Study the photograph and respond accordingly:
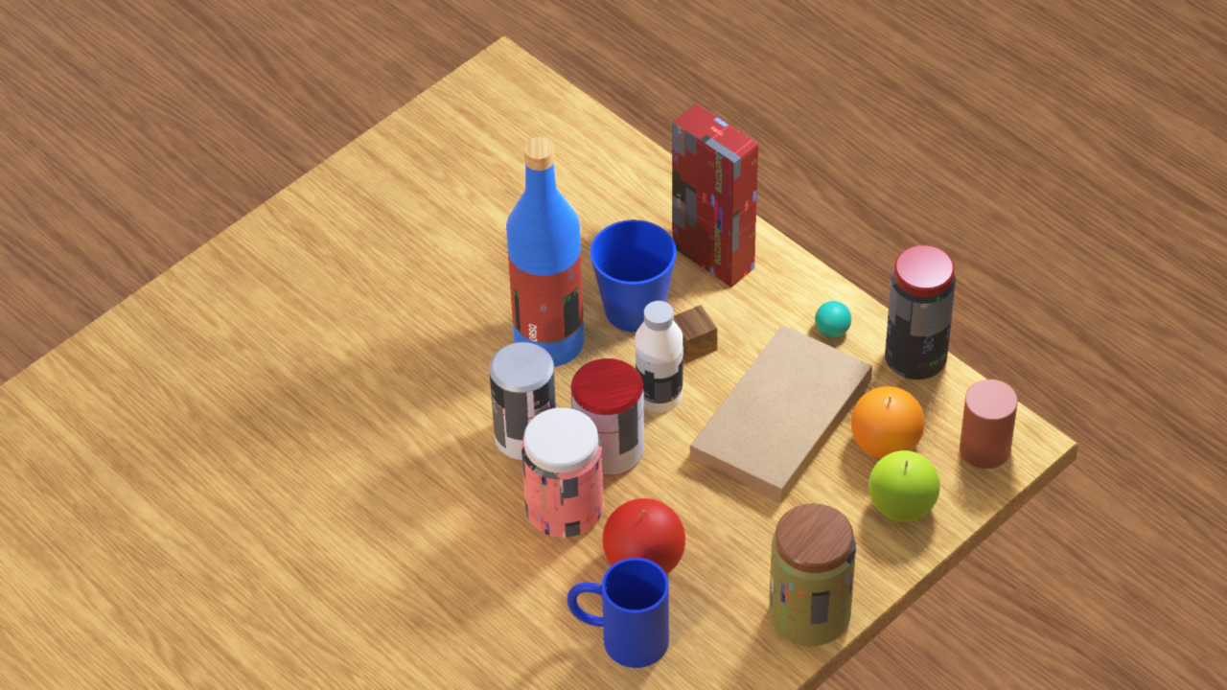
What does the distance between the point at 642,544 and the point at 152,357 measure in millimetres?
613

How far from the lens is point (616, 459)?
3.07m

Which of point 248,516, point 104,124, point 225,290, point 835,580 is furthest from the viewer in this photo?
point 104,124

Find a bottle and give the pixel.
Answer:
[659,357]

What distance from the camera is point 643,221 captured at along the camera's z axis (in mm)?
3195

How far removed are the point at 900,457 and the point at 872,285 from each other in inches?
53.95

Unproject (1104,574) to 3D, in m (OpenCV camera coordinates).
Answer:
(0.666, 0.311, 4.037)

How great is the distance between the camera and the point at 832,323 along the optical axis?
3.18 m

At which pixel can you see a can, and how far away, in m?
(519,392), 3.019 m

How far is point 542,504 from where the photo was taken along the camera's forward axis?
3006 millimetres

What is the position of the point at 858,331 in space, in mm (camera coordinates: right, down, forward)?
(265, -15, 3216)

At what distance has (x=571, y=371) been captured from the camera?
318.7 centimetres

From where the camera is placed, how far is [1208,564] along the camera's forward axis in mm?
4044

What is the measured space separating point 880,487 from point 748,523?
143 millimetres

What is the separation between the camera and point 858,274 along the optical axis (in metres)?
4.39

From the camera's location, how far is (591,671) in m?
2.94

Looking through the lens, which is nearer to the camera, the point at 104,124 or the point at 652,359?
the point at 652,359

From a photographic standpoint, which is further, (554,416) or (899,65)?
(899,65)

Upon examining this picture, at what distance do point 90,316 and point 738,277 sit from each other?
1.43 m
